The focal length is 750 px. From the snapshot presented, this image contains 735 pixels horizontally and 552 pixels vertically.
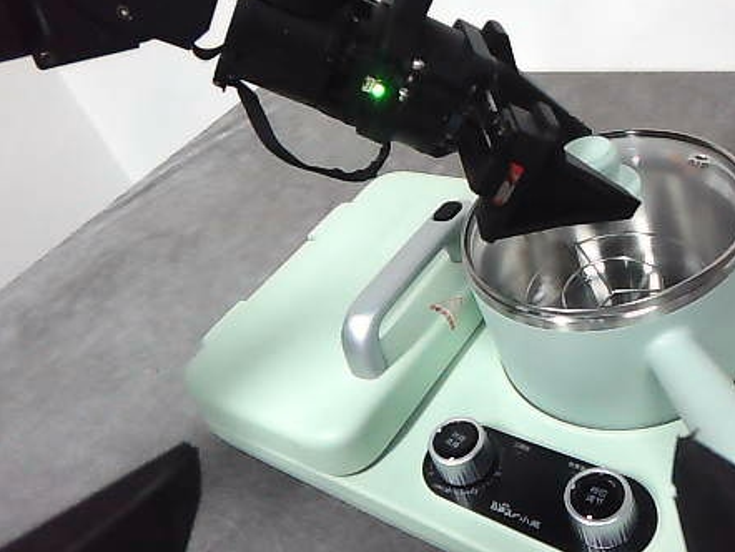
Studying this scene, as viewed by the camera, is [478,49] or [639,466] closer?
[478,49]

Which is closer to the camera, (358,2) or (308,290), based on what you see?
(358,2)

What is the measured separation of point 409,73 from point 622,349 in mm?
166

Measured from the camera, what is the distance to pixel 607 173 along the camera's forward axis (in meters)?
0.374

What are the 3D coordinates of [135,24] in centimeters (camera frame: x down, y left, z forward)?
(-10.1, 9.2, 31.2)

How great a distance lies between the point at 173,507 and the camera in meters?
0.114

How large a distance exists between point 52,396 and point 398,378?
402mm

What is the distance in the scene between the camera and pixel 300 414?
17.82 inches

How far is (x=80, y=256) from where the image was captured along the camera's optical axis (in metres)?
0.903

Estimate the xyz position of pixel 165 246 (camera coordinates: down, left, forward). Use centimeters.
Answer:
(-3.2, 22.1, 85.3)

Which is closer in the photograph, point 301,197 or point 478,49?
point 478,49

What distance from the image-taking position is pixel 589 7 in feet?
2.589

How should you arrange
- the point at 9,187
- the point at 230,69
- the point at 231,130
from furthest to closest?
the point at 9,187 > the point at 231,130 > the point at 230,69

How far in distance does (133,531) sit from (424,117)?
0.885 ft

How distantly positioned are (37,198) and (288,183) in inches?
34.95

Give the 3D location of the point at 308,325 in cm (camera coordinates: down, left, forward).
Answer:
(3.3, 4.0, 51.1)

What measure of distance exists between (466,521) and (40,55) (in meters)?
0.293

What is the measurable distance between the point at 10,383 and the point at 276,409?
1.323 ft

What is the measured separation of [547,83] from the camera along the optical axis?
0.842 m

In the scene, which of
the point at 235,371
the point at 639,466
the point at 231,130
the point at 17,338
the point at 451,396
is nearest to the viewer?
the point at 639,466

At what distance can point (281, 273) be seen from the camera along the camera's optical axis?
574 mm

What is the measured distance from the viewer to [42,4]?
0.296 meters

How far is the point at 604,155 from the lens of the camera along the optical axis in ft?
1.211
